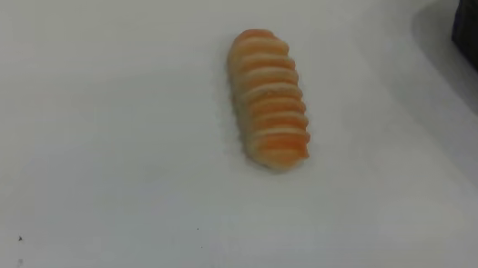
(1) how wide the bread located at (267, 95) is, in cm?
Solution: 6.4 centimetres
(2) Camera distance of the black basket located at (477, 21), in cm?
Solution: 53.6 centimetres
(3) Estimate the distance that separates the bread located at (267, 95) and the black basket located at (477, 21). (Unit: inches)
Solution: 8.5 inches
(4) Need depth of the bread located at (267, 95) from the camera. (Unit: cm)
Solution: 51.2 centimetres
